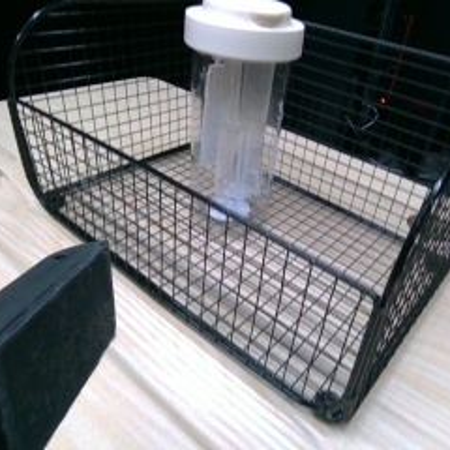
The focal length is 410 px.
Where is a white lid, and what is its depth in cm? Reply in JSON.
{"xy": [246, 30], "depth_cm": 25.7}
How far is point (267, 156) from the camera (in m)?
0.328
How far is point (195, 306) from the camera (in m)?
0.293
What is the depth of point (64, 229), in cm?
34.8
